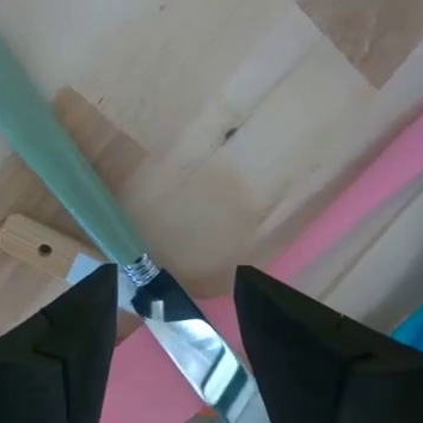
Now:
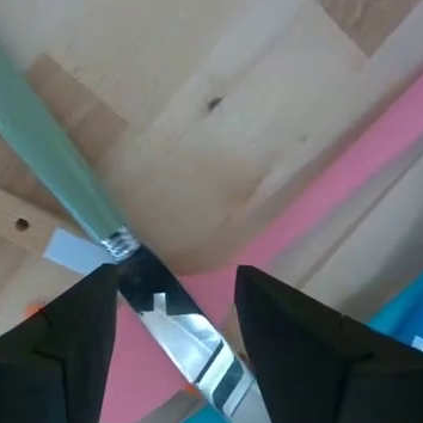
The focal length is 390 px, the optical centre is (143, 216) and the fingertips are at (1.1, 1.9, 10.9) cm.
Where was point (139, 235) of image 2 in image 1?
[159, 259]
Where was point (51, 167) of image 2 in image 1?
[75, 195]
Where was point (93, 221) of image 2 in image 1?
[114, 246]
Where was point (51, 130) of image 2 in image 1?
[74, 158]
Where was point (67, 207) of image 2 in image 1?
[89, 232]
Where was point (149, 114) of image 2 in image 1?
[168, 143]
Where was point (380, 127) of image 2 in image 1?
[389, 157]
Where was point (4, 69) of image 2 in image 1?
[29, 101]
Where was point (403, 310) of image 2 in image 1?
[415, 330]
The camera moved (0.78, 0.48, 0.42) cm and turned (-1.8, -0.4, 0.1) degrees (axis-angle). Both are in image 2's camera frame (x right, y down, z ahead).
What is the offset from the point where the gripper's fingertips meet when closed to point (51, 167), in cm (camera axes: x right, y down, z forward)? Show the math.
In image 1: (75, 195)
Lens distortion: small
Corrected for the turn = (75, 195) rotated by (1.8, 0.4, -0.1) degrees = (78, 183)
Parallax in x = 78 − 51 = 27 px
Pixels from centre = 78 − 143 = -65 px
Depth = (focal length × move right − pixels from centre × move ahead) ÷ parallax = (390 × 0.78 − (-65) × 0.42) ÷ 27 = (304.2 − (-27.3)) ÷ 27 = 331.5 ÷ 27 = 12.3 cm
Right of the camera = (x − centre x) × depth ÷ focal length = (51 − 143) × 12.3 ÷ 390 = -2.9 cm
Down from the camera = (y − centre y) × depth ÷ focal length = (167 − 216) × 12.3 ÷ 390 = -1.5 cm
Offset = (right, down, depth) − fingertips = (-2.9, -1.5, 12.3) − (1.1, 1.9, 10.9) = (-4.0, -3.4, 1.4) cm
Between the fingers? no
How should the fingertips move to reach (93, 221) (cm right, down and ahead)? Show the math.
In image 1: (114, 246)
Lens distortion: small
Corrected for the turn = (114, 246) rotated by (1.8, 0.4, -0.1) degrees = (117, 234)
Parallax in x = 117 − 93 = 24 px
Pixels from centre = 117 − 143 = -26 px
Depth = (focal length × move right − pixels from centre × move ahead) ÷ parallax = (390 × 0.78 − (-26) × 0.42) ÷ 24 = (304.2 − (-10.92)) ÷ 24 = 315.12 ÷ 24 = 13.1 cm
Right of the camera = (x − centre x) × depth ÷ focal length = (93 − 143) × 13.1 ÷ 390 = -1.7 cm
Down from the camera = (y − centre y) × depth ÷ focal length = (221 − 216) × 13.1 ÷ 390 = 0.2 cm
Offset = (right, down, depth) − fingertips = (-1.7, 0.2, 13.1) − (1.1, 1.9, 10.9) = (-2.8, -1.7, 2.2) cm
Between the fingers? no
